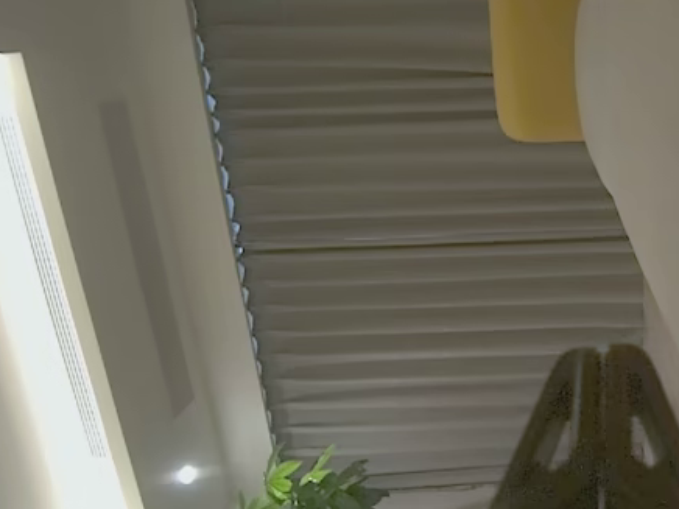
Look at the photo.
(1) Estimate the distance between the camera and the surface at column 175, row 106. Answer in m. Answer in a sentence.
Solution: The camera is separated from the surface at column 175, row 106 by 3.96 metres.
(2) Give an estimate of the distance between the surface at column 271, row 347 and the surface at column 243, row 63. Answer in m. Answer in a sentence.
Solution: The segment joining the surface at column 271, row 347 and the surface at column 243, row 63 has a length of 1.44 metres.
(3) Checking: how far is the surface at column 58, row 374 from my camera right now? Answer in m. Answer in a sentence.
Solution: The depth of the surface at column 58, row 374 is 3.57 metres.
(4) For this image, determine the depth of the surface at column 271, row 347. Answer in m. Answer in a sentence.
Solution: The photo places the surface at column 271, row 347 at a depth of 4.32 metres.
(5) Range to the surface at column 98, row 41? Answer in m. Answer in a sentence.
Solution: The range from the camera to the surface at column 98, row 41 is 3.67 metres.
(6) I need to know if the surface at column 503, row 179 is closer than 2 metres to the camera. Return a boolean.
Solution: false
